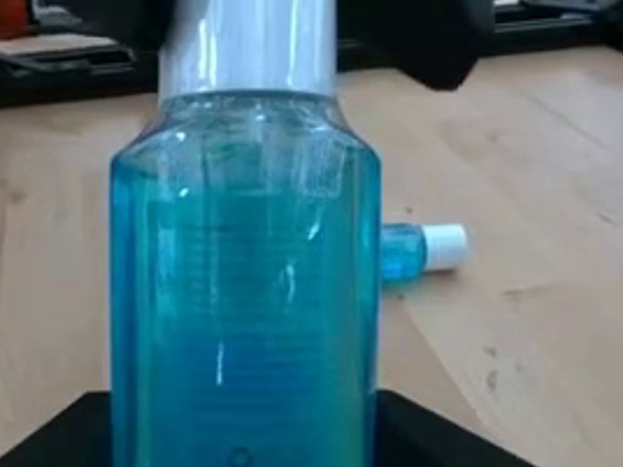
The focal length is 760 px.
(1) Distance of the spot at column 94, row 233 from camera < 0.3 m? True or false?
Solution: false
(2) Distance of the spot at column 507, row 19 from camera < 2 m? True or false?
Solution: true
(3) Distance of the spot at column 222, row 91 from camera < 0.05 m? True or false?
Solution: false
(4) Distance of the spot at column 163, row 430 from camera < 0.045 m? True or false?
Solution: false
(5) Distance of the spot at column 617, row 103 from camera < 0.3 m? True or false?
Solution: false
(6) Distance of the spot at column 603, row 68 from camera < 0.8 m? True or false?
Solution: true
